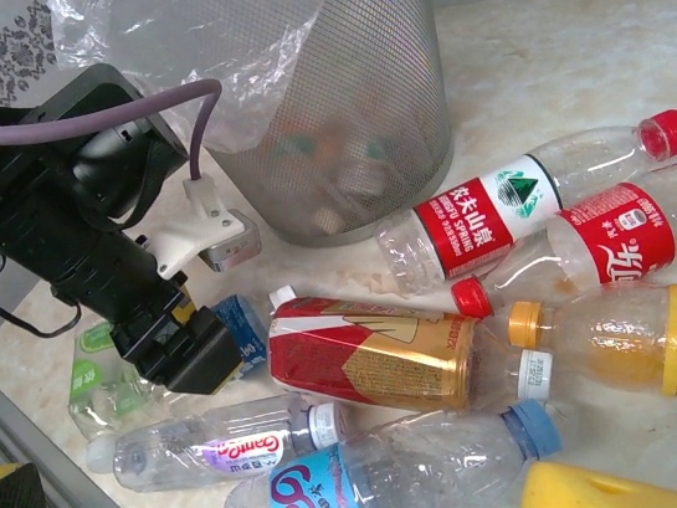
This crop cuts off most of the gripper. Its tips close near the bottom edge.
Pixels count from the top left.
How far do the fingertips need to slide left or right to match up with the orange-drink bottle seen at <603, 337>? (Unit: inches) Answer: Around 7.1 inches to the right.
Is the Ganten bottle seen at <354, 503> higher or lower than the gripper's aim point in the wrist camera, and by what distance? (Unit: inches) Answer: 5.4 inches down in the tool frame.
Is the green-label bottle seen at <99, 374> left or right of the gripper, and by how much? (Unit: inches) Answer: 6.3 inches to the left or so.
If I wanted my jaws lined up with the pink label seen at <219, 451>, how far would I slide sideways? (Unit: inches) Answer: Around 1.7 inches to the left.
Say the depth of the orange-drink bottle seen at <603, 337>. (Unit: inches) Answer: It's roughly 10.6 inches from the lens.
Exercise: find the lateral displacement from the fingertips to the Ganten bottle seen at <354, 503>. (Unit: inches) Answer: For the Ganten bottle seen at <354, 503>: 1.6 inches to the right.
distance from fingertips to the red-and-gold bottle seen at <379, 354>? (Unit: inches) Answer: Estimated at 8.9 inches.
